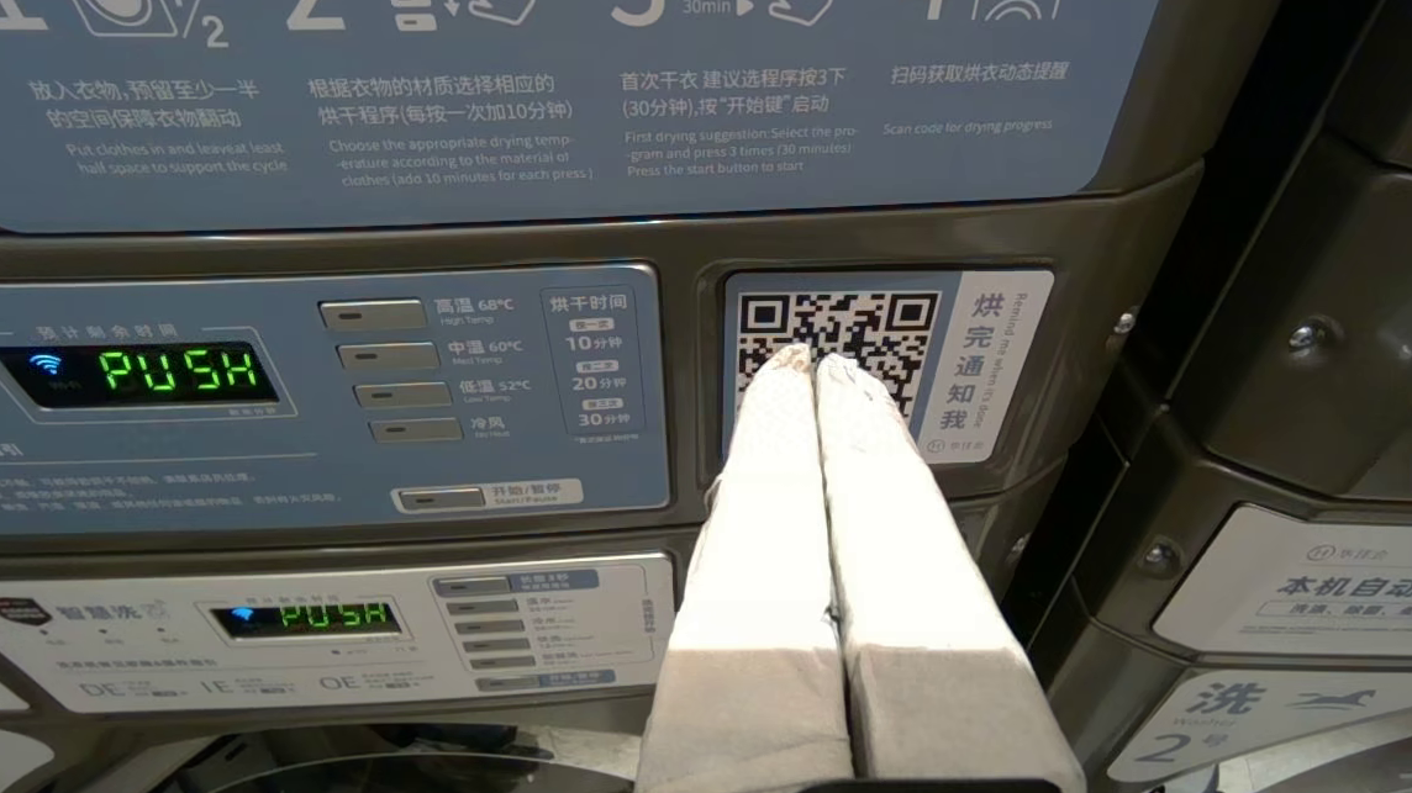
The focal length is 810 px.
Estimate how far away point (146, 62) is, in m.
0.17
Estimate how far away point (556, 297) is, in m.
0.23
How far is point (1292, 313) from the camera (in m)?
0.29
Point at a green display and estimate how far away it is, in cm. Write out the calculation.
Pixel: (175, 371)
Endpoints: (13, 378), (266, 371)
Size in pixels = √((266 - 13)² + (378 - 371)²) = 253 px
Actual size ≈ 7.0 cm
Depth = focal length × actual size / size in pixels = 810 × 7.0 / 253 = 22.4 cm
